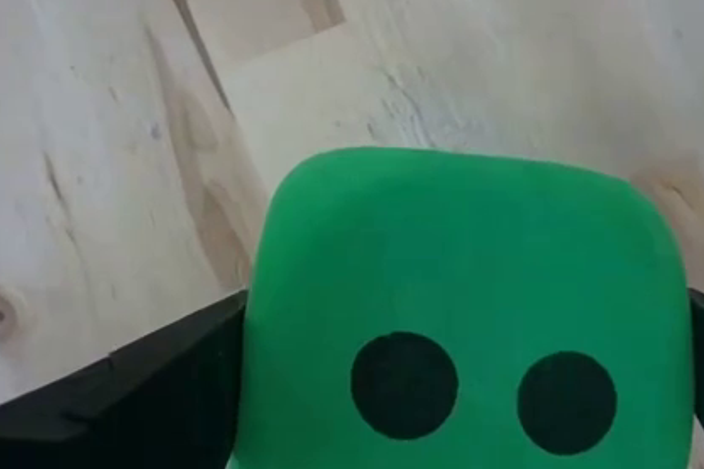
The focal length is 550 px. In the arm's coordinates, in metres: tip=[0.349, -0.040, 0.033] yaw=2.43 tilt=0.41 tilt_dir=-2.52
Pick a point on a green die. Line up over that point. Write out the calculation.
Green die: at (464, 334)
Spot straight below the gripper: (469, 308)
Error right in the picture ≈ -0.004 m
Error up in the picture ≈ -0.003 m
Picture right, in the arm's axes = (cos(yaw), sin(yaw)) = (cos(2.43), sin(2.43)) = (-0.757, 0.653)
Picture up, in the arm's axes = (-sin(yaw), cos(yaw)) = (-0.653, -0.757)
Move = error right × picture right + error up × picture up = -0.004 × (-0.757, 0.653) + (-0.003) × (-0.653, -0.757) = (0.005, 0.000) m
Target = tip + move = (0.349, -0.040) + (0.005, 0.000) = (0.354, -0.040) m
Length of the move = √(0.005² + 0.000²) = 0.005 m
Lined up already (within 0.02 m)? 0.005 < 0.02, so yes
